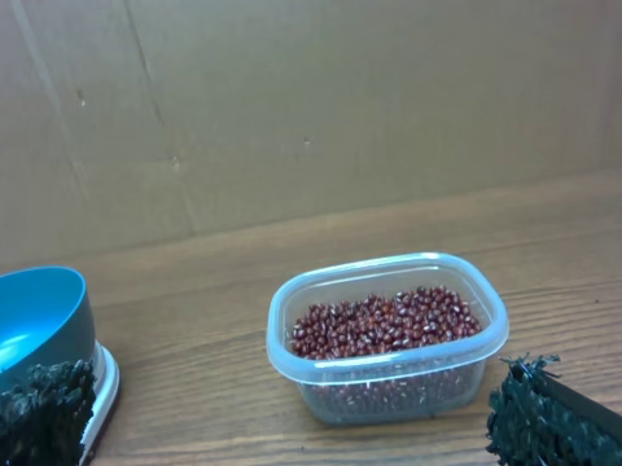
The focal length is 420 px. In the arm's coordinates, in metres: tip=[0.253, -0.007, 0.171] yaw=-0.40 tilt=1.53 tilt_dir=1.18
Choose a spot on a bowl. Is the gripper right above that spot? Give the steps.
Bowl: at (408, 383)
Spot straight below the gripper: below the picture
Offset right in the picture ≈ 0.044 m
Offset up in the picture ≈ 0.124 m
Picture right, in the arm's axes = (cos(yaw), sin(yaw)) = (cos(-0.40), sin(-0.40)) = (0.921, -0.389)
Picture up, in the arm's axes = (-sin(yaw), cos(yaw)) = (0.389, 0.921)
Move = offset right · picture right + offset up · picture up = 0.044 · (0.921, -0.389) + 0.124 · (0.389, 0.921) = (0.089, 0.097) m
Target = tip + move = (0.253, -0.007) + (0.089, 0.097) = (0.342, 0.090) m
Length of the move = √(0.089² + 0.097²) = 0.132 m
Lined up (within 0.02 m)? 0.132 ≥ 0.02, so no
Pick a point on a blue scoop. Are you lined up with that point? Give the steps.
Blue scoop: at (11, 324)
Spot straight below the gripper: below the picture
Offset right in the picture ≈ -0.293 m
Offset up in the picture ≈ 0.233 m
Picture right, in the arm's axes = (cos(yaw), sin(yaw)) = (cos(-0.40), sin(-0.40)) = (0.921, -0.389)
Picture up, in the arm's axes = (-sin(yaw), cos(yaw)) = (0.389, 0.921)
Move = offset right · picture right + offset up · picture up = -0.293 · (0.921, -0.389) + 0.233 · (0.389, 0.921) = (-0.179, 0.329) m
Target = tip + move = (0.253, -0.007) + (-0.179, 0.329) = (0.074, 0.322) m
Length of the move = √((-0.179)² + 0.329²) = 0.375 m
Lined up (within 0.02 m)? 0.375 ≥ 0.02, so no
